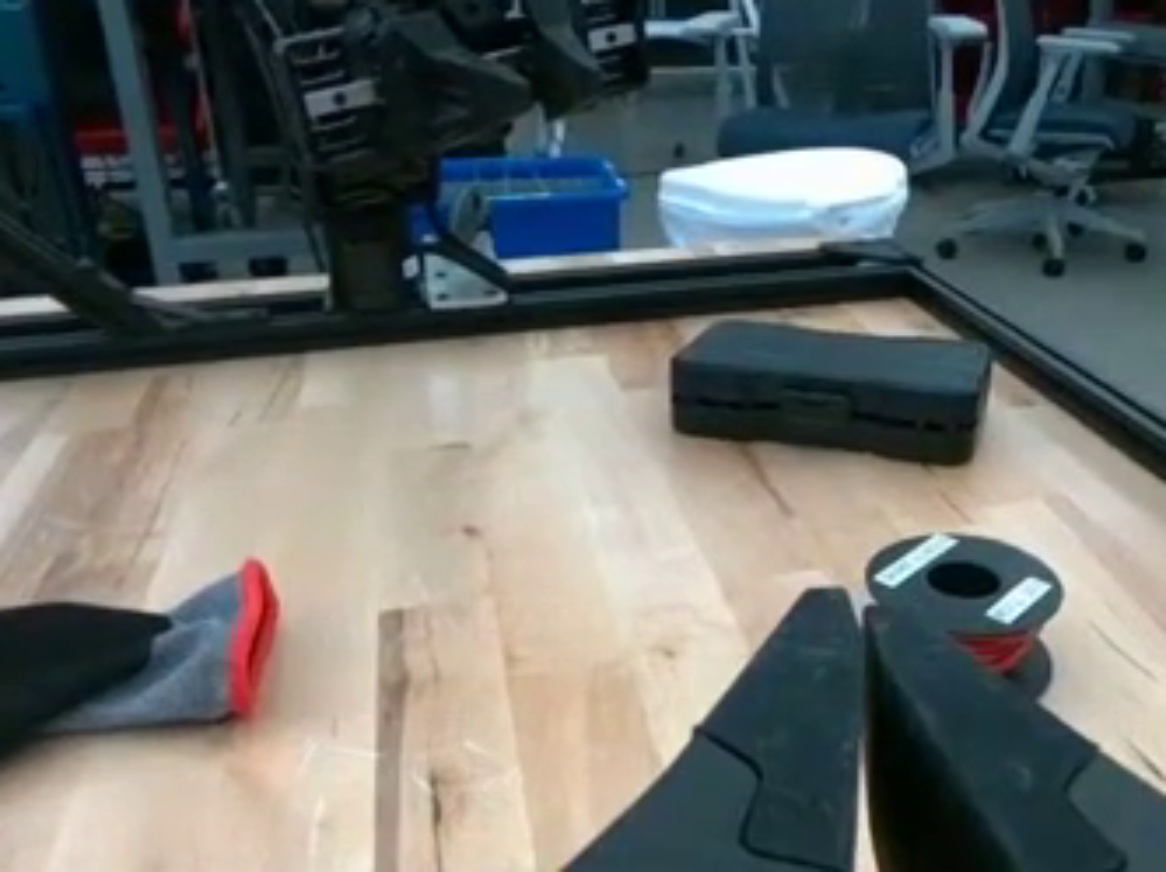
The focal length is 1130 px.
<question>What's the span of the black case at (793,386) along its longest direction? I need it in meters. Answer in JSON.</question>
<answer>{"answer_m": 0.159}</answer>
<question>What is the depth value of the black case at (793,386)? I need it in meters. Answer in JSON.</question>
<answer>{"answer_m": 0.567}</answer>
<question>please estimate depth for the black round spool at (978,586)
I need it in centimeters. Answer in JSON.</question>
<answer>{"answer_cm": 39.8}</answer>
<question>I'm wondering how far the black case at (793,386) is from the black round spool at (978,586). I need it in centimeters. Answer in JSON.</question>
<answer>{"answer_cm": 19.6}</answer>
